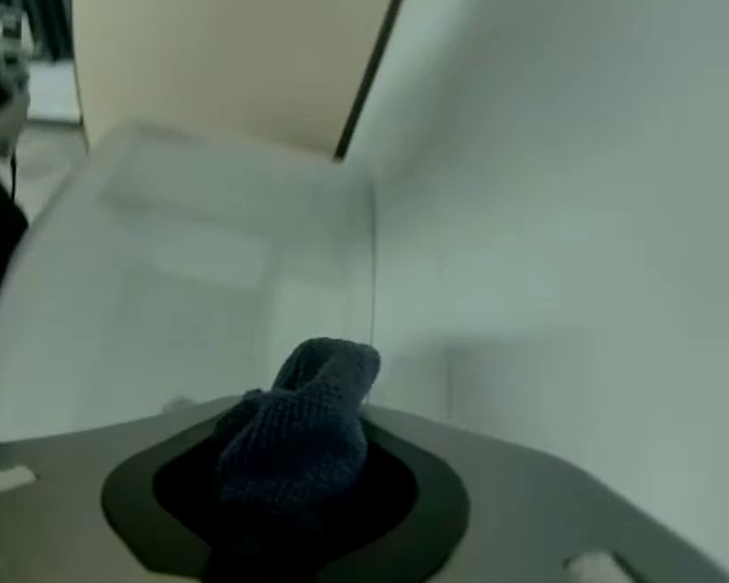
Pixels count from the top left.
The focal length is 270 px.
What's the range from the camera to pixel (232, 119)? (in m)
Close to 0.641 m.
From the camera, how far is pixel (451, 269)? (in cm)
Looks like 23.2 cm.
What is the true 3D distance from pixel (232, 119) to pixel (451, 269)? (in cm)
Looks like 78.3 cm.
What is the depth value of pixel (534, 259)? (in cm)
The camera is 15.7 cm from pixel (534, 259).
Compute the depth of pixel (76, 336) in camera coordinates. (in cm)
Looks like 27.9 cm.
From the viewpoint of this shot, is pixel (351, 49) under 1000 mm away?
yes
